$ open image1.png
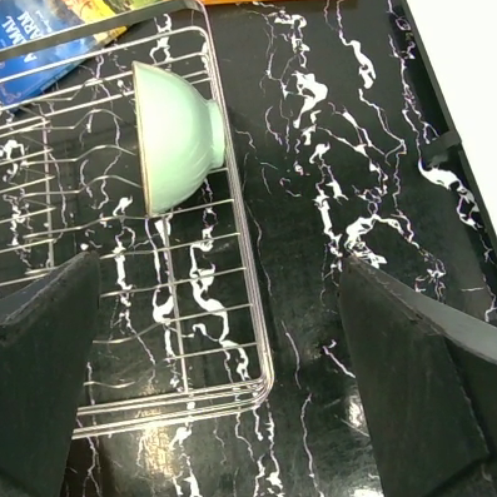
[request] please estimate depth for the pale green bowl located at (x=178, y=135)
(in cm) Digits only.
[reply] 34.3
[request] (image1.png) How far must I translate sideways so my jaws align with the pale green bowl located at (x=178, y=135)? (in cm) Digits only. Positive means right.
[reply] -2.7
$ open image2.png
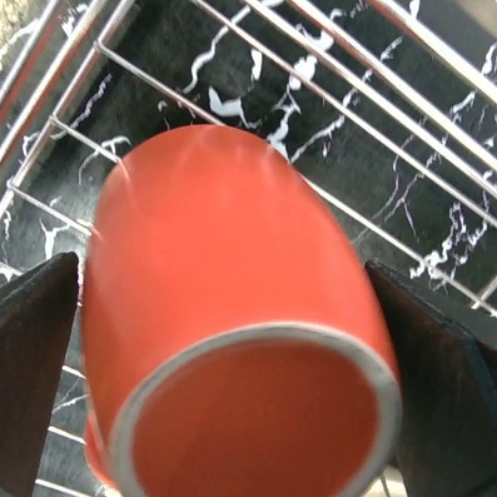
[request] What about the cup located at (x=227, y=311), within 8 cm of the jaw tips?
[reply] yes
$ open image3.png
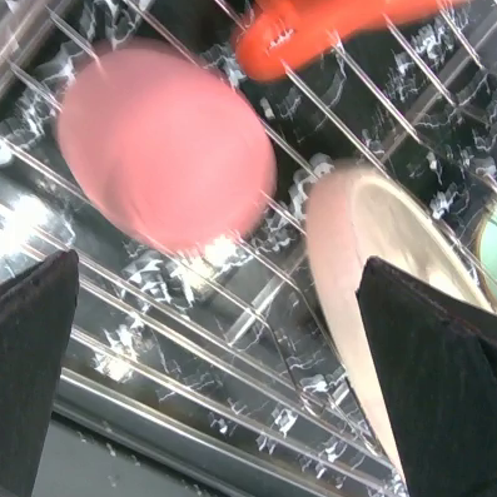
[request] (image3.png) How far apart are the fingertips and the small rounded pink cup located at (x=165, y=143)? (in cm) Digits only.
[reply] 4.0
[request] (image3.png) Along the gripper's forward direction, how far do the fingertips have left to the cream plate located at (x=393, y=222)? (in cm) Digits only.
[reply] 7.4
